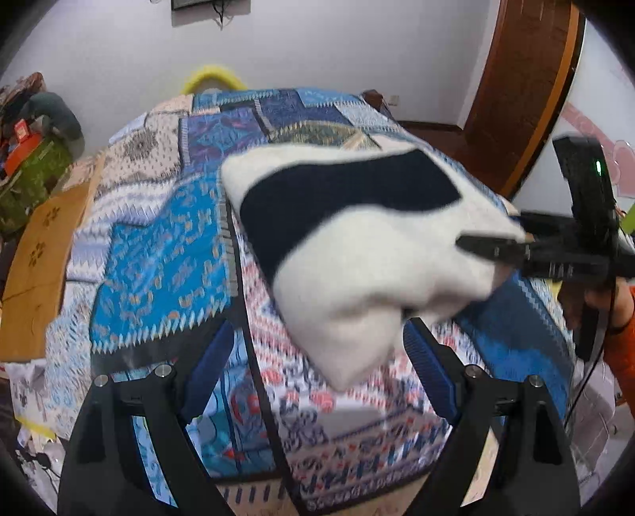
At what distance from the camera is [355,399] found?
129mm

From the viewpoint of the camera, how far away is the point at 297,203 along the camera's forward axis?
0.18m

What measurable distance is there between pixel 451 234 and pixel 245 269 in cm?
18.3

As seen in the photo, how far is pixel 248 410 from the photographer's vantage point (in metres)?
0.13

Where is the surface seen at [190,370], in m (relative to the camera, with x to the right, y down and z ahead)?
(-0.043, 0.039, 0.068)

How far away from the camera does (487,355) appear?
0.15 m

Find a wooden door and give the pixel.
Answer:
(524, 87)

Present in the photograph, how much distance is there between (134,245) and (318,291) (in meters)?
0.36

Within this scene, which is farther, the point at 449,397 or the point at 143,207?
the point at 143,207

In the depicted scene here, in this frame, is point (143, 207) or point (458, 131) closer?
point (143, 207)

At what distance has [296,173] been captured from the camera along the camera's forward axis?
19.7 centimetres

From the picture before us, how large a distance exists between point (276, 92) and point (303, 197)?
1.932 ft

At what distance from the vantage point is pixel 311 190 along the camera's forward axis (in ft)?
0.60

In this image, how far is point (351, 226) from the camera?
145 millimetres

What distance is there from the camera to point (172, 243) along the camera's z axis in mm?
254

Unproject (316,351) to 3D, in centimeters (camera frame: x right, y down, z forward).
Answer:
(-0.1, 5.8, 14.2)

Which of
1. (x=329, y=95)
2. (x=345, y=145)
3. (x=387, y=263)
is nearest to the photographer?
(x=387, y=263)

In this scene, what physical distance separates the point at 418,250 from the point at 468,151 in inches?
85.52

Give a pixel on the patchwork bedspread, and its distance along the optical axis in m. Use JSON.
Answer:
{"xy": [159, 246], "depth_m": 0.251}

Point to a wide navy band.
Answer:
[351, 186]
